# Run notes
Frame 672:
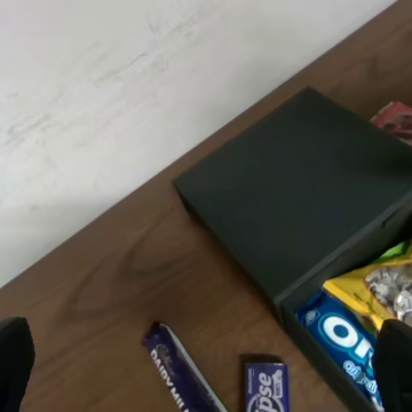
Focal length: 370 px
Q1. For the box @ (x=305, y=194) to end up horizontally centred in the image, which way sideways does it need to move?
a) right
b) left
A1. b

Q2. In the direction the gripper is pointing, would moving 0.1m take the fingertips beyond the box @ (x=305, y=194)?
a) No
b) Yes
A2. a

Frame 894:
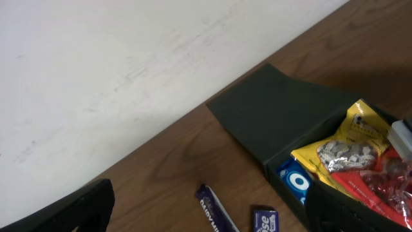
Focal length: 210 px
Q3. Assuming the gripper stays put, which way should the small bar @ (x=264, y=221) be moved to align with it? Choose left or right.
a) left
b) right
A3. a

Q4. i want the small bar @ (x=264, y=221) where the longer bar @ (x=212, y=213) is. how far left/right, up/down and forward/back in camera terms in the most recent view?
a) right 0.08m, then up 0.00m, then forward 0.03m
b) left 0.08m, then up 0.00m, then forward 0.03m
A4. b

